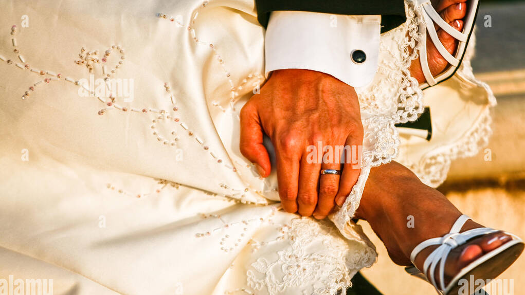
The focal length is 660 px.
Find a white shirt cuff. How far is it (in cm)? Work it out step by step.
Pixel: (323, 44)
Edge pixels: (265, 37), (378, 51)
Span in pixels = sqrt((378 - 265)^2 + (51 - 37)^2) = 114 px
Real span: about 11.9 cm
Distance = focal length * real span / span in pixels = 660 * 11.9 / 114 = 68.9 cm
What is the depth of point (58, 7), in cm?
62.8
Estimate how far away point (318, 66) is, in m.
0.68
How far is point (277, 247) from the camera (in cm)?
66.6
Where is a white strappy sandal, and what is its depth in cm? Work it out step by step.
Pixel: (472, 269)
Edge pixels: (427, 281), (523, 241)
Span in pixels = sqrt((523 - 427)^2 + (281 - 241)^2) = 104 px
Real span: about 9.3 cm
Distance = focal length * real span / span in pixels = 660 * 9.3 / 104 = 59.0 cm
